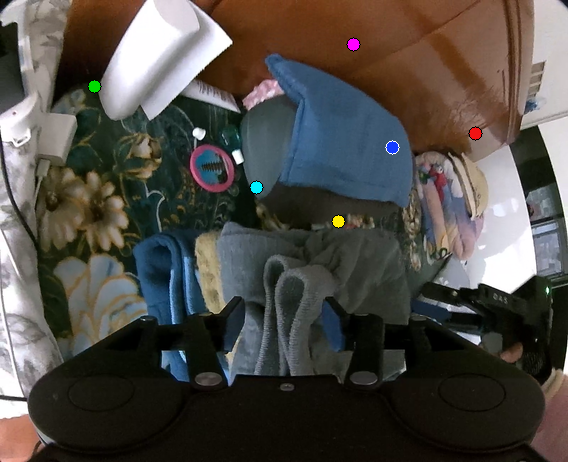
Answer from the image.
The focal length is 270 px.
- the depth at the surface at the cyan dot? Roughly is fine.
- roughly 377 millimetres
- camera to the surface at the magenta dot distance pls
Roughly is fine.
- roughly 309 millimetres
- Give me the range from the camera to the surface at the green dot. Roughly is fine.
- roughly 224 millimetres
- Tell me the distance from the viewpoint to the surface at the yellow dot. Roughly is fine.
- roughly 548 millimetres
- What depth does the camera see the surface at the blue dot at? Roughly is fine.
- roughly 461 millimetres
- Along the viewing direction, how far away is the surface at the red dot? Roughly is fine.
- roughly 784 millimetres
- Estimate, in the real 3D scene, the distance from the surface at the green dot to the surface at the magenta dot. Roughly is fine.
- roughly 365 millimetres
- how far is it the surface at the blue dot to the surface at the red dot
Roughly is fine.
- roughly 659 millimetres
